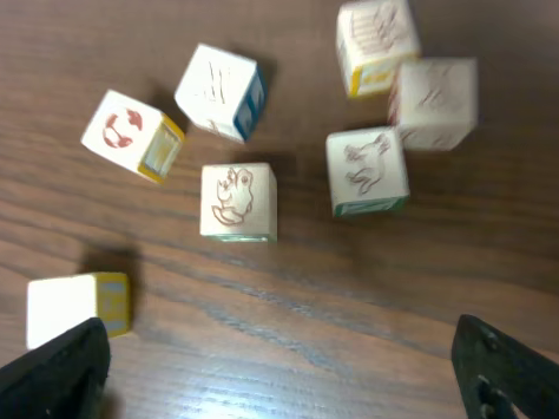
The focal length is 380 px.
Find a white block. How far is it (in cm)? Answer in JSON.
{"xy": [365, 152], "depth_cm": 15.8}
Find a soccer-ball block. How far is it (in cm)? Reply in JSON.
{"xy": [221, 93], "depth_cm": 17.2}
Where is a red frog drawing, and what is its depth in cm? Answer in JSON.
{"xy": [231, 211], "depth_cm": 16.2}
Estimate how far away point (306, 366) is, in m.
0.176
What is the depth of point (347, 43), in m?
0.170
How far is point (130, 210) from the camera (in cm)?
20.1
